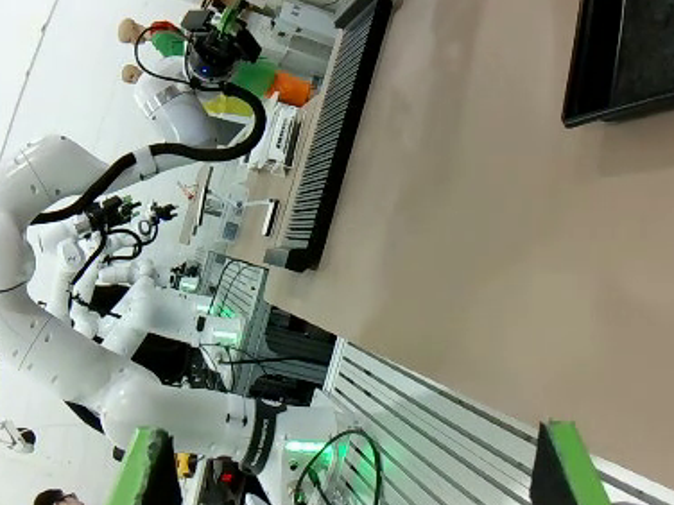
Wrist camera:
Checking: how far is the spot at (391, 348) from my camera right now? Round it.

0.63 m

Distance of the spot at (576, 400) from the lens? Round it.

0.35 m

distance camera the spot at (475, 113)
Round it.

0.59 m

For this image, determine the depth of the spot at (90, 129). Round it.

5.02 m

Can you tell if the rack near (341, 117) is closer to the camera than the spot at (248, 328)? Reply YES or NO.

YES

Report the depth value at the spot at (445, 106). Round it.

0.67 m

How far is the spot at (237, 385) from where the picture was taken? Round it.

2.15 m

Measure the straight-line distance from the spot at (90, 129) to the spot at (237, 385). Round it.

3.64 m

